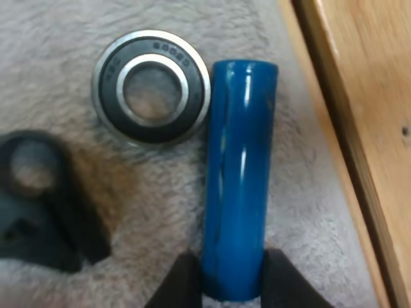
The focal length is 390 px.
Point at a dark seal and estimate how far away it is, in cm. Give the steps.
Location: (109, 90)
Endpoints: (92, 85), (210, 90)
Size in the image = √((210 − 92)² + (90 − 85)²) = 118 px
Actual size ≈ 3.0 cm
Distance = focal length × actual size / size in the image = 390 × 3.0 / 118 = 9.9 cm
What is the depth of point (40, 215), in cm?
9.9
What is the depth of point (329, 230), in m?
0.12
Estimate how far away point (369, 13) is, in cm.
11.2
